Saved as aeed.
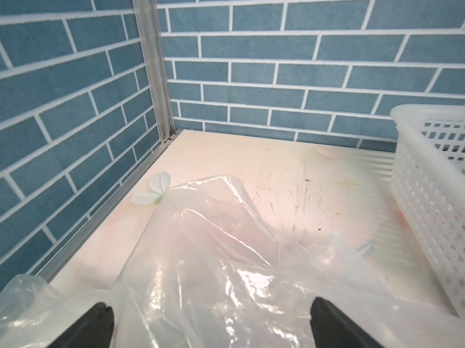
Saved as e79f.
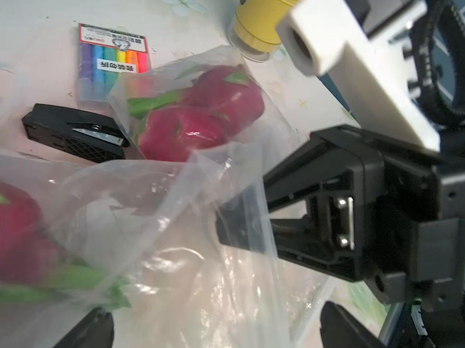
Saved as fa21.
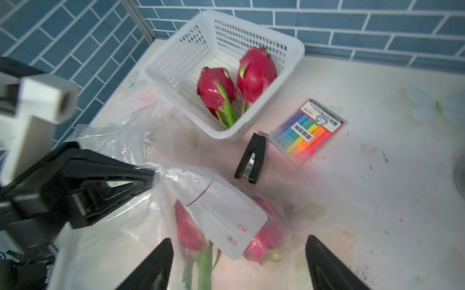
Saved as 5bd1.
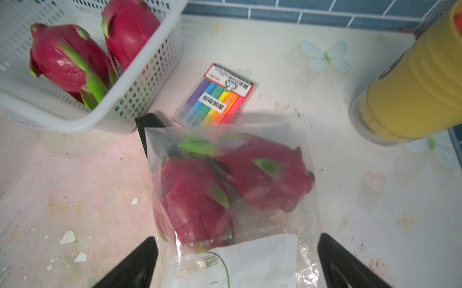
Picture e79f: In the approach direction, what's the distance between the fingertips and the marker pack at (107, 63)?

0.291 m.

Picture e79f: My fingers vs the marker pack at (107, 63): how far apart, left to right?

Left by 0.145 m.

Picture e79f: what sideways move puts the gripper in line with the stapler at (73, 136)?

Left by 0.144 m.

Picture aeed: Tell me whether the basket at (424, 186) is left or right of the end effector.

Right.

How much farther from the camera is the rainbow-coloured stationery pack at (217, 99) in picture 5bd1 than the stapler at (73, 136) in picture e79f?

0.051 m.

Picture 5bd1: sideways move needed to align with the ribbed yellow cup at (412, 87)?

Right by 0.227 m.

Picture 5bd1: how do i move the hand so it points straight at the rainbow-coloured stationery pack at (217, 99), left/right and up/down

Left by 0.032 m, up by 0.030 m.

